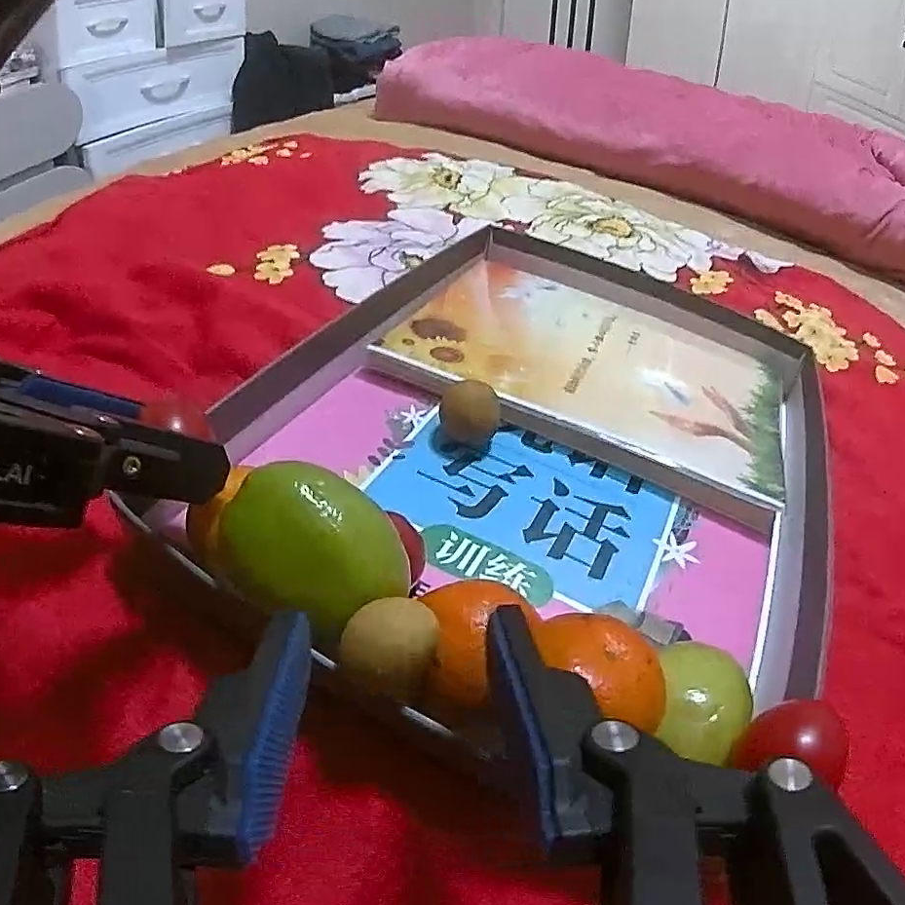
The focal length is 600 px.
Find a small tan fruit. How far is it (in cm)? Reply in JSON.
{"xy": [390, 641], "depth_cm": 13.1}
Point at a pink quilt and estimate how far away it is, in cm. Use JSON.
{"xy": [883, 198], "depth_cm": 48.0}
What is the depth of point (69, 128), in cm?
96.7
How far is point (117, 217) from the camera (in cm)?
40.6
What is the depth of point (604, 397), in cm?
26.5
